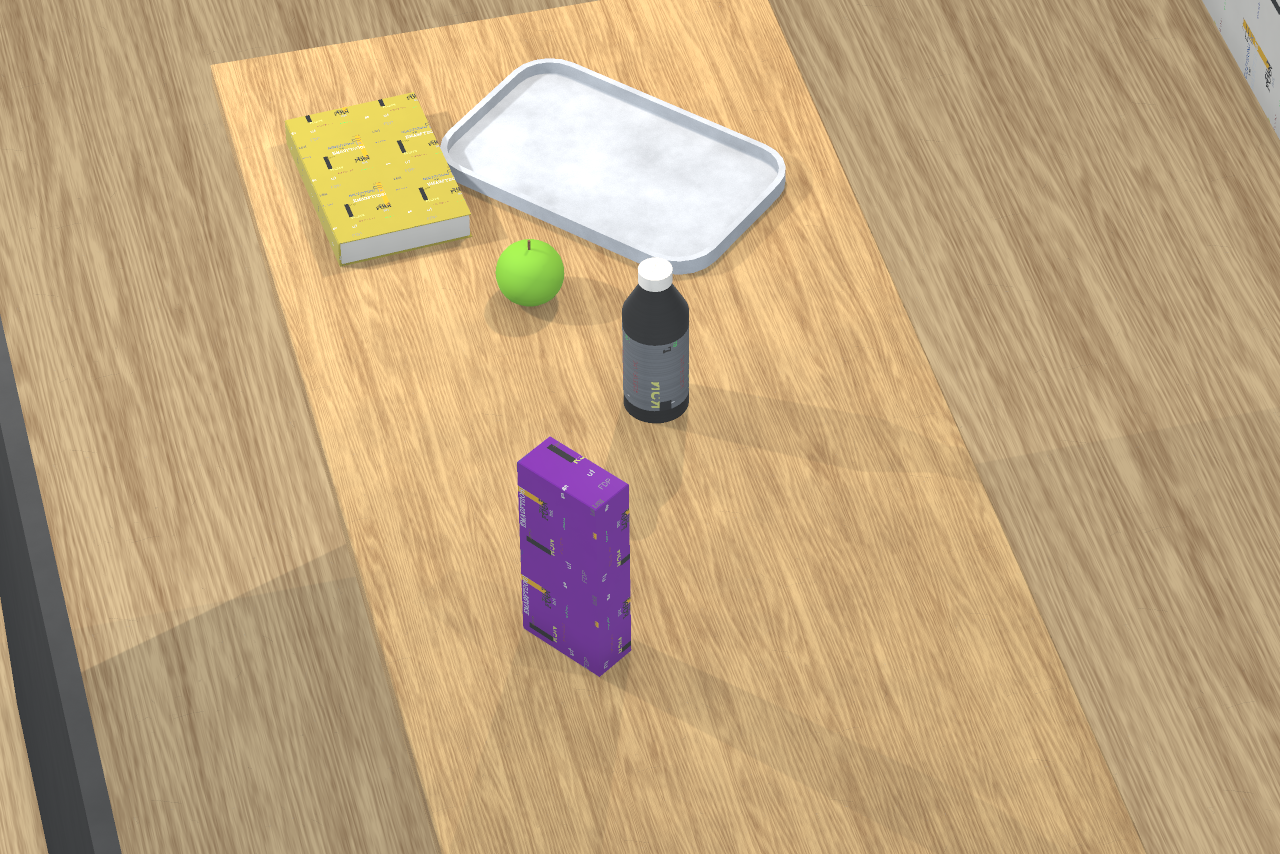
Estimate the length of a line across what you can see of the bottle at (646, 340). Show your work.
Physical size ~ 5.7 cm
Edges: (622, 340), (688, 340)
Size in the image = 688 - 622 = 66 px
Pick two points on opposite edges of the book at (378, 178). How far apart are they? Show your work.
Physical size ~ 13.2 cm
Edges: (309, 194), (447, 163)
Size in the image = sqrt((447 - 309)**2 + (194 - 163)**2) = 141 px
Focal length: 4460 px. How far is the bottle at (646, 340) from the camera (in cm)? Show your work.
Depth = focal length * physical size / size in the image = 4460 * 5.7 / 66 = 385.2 cm
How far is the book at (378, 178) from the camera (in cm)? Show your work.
Depth = focal length * physical size / size in the image = 4460 * 13.2 / 141 = 417.5 cm
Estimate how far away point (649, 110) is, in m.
4.23
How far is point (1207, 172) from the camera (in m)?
5.45
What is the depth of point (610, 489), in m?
3.59
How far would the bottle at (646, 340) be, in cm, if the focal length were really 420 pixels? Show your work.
Depth = focal length * physical size / size in the image = 420 * 5.7 / 66 = 36.3 cm
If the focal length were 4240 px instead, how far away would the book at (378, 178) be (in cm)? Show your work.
Depth = focal length * physical size / size in the image = 4240 * 13.2 / 141 = 396.9 cm
